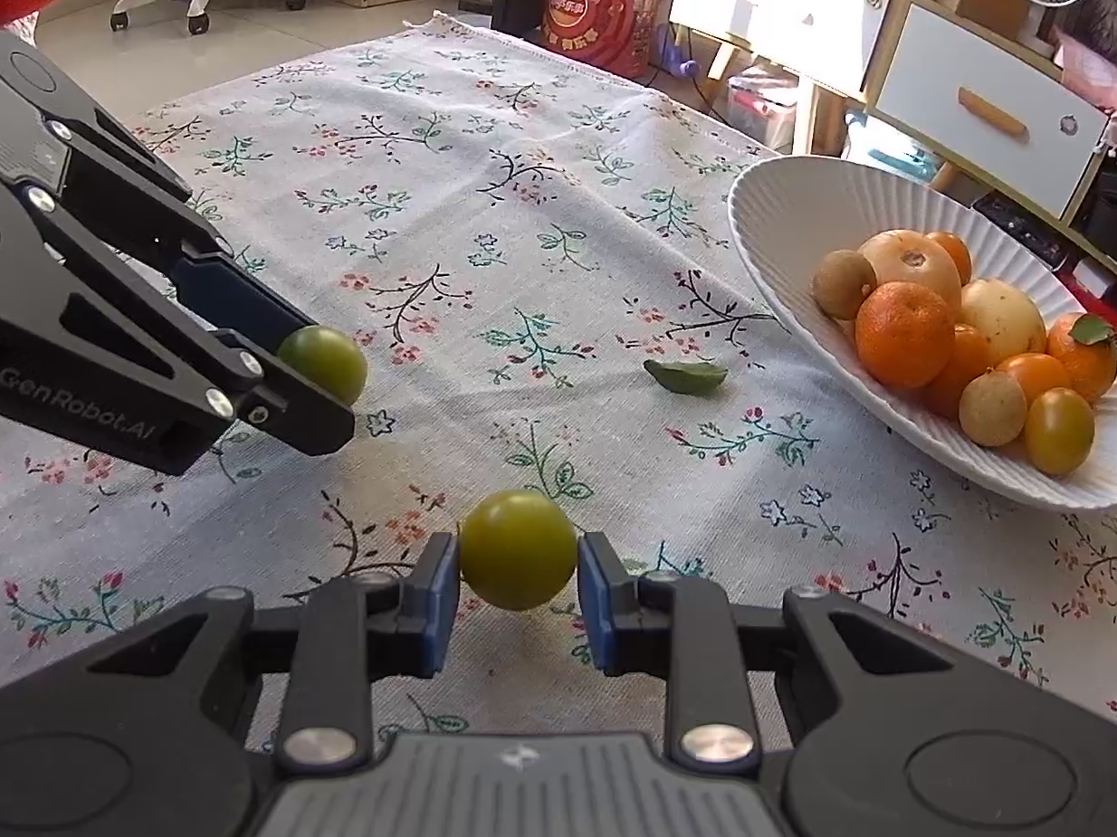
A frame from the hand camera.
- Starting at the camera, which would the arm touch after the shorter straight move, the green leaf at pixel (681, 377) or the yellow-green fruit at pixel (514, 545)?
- the yellow-green fruit
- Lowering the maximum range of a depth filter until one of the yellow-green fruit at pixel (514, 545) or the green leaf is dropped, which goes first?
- the green leaf
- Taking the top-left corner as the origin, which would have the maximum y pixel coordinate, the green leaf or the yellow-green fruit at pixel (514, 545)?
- the yellow-green fruit
